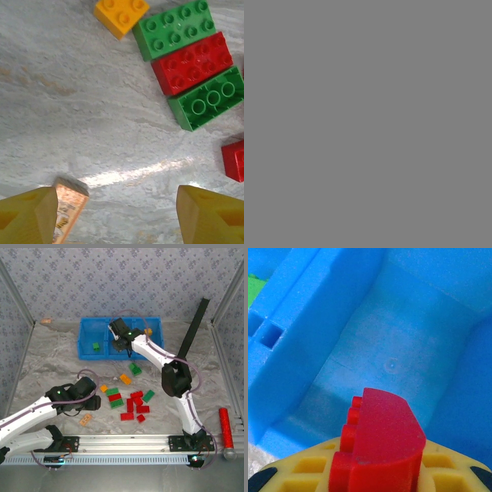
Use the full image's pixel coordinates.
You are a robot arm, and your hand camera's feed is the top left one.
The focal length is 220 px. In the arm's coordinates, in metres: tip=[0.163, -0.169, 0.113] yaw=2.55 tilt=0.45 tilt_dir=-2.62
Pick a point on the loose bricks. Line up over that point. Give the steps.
Loose bricks: pixel (193, 62)
Where the gripper would land: (92, 152)
Gap right in the picture ≈ 0.085 m
Gap up in the picture ≈ 0.076 m
Picture right, in the arm's axes = (cos(yaw), sin(yaw)) = (cos(2.55), sin(2.55)) = (-0.830, 0.558)
Picture up, in the arm's axes = (-sin(yaw), cos(yaw)) = (-0.558, -0.830)
Move = gap right * picture right + gap up * picture up = 0.085 * (-0.830, 0.558) + 0.076 * (-0.558, -0.830) = (-0.113, -0.016) m
New position = tip + move = (0.163, -0.169) + (-0.113, -0.016) = (0.050, -0.185) m
Distance to move = sqrt((-0.113)^2 + (-0.016)^2) = 0.114 m
Lined up before moving (within 0.02 m)? 0.114 >= 0.02, so no
